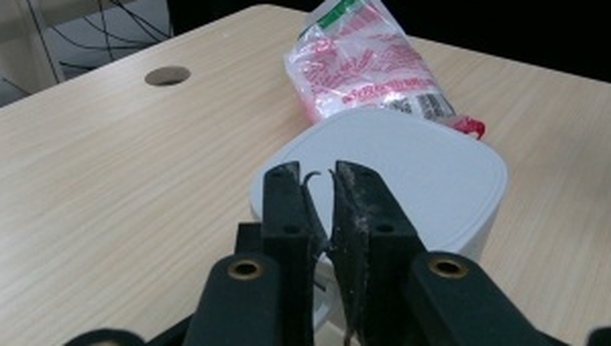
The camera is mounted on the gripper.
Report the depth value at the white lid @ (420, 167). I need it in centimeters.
The camera is 15.8 centimeters from the white lid @ (420, 167).

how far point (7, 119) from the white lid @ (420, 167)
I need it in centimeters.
Straight line: 40.3 centimeters.

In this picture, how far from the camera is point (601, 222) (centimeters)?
Somewhere near 30.0 centimeters.

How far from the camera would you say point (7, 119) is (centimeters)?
39.6 centimeters, roughly.

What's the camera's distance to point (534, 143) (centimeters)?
Roughly 37.3 centimeters from the viewpoint.

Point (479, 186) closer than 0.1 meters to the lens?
no

